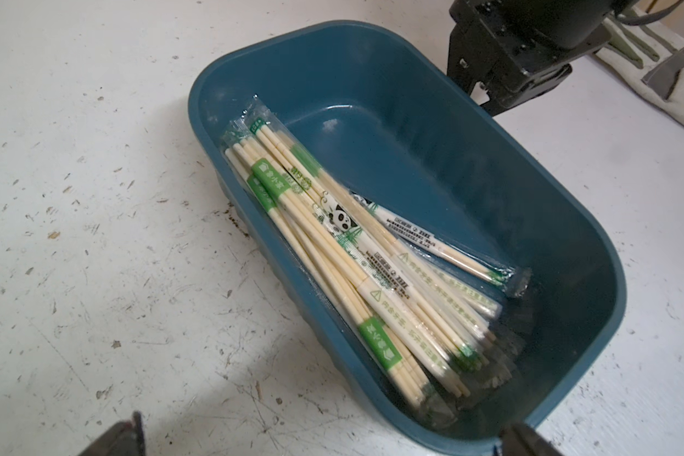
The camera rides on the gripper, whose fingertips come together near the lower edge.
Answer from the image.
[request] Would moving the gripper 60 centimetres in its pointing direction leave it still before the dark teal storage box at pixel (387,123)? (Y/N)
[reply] N
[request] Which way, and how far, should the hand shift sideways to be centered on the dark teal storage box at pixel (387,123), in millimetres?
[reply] right 55
